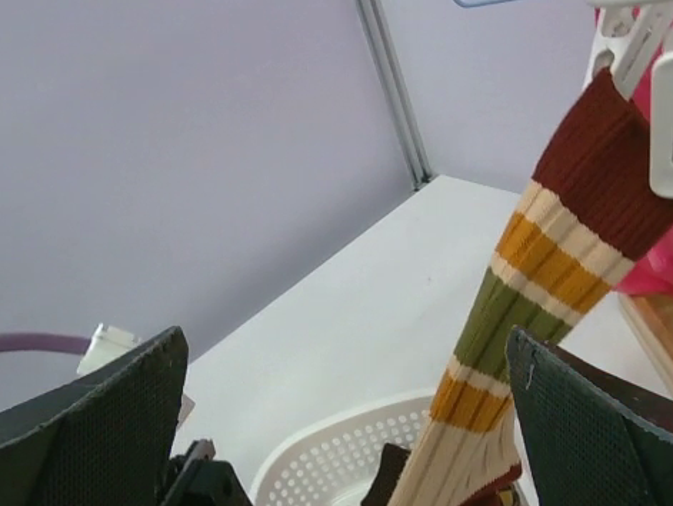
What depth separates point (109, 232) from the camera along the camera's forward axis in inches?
31.08

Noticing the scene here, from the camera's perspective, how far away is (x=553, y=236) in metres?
0.208

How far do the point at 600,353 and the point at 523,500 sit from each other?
240 mm

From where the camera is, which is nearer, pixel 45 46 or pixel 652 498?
pixel 652 498

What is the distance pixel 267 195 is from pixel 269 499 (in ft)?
1.709

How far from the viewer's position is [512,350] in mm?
143

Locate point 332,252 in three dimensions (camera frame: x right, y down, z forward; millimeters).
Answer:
(-7, -1, 1033)

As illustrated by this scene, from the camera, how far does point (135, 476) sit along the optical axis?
0.366 feet

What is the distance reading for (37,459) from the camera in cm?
7.8

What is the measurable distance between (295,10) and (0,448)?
87.6 cm

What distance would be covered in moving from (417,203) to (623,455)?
35.58 inches

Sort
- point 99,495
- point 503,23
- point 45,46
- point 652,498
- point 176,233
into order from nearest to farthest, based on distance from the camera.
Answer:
1. point 652,498
2. point 99,495
3. point 45,46
4. point 503,23
5. point 176,233

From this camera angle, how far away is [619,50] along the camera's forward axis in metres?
0.201

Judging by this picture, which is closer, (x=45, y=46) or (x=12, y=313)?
(x=45, y=46)

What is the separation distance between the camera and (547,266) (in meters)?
0.211

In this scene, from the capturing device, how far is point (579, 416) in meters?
0.099

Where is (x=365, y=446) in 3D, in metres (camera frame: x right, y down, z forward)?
(0.029, 0.193, 0.553)
